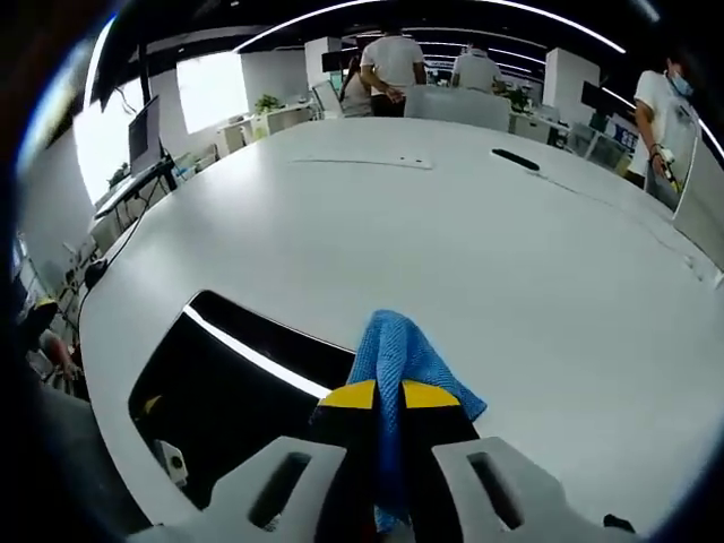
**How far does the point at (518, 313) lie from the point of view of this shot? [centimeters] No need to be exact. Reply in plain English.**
Looking through the camera, the point at (518, 313) is about 16 centimeters away.

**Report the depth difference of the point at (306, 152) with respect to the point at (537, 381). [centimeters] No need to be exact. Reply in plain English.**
Depth-wise, the point at (306, 152) exceeds the point at (537, 381) by 39 centimeters.

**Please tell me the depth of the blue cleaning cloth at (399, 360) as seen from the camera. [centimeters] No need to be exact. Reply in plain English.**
The blue cleaning cloth at (399, 360) sits 11 centimeters from the camera.

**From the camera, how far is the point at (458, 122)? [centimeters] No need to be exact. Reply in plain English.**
The image puts the point at (458, 122) at a depth of 81 centimeters.

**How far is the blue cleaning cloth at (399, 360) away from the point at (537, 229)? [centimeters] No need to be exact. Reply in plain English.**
The vector from the blue cleaning cloth at (399, 360) to the point at (537, 229) has a length of 24 centimeters.

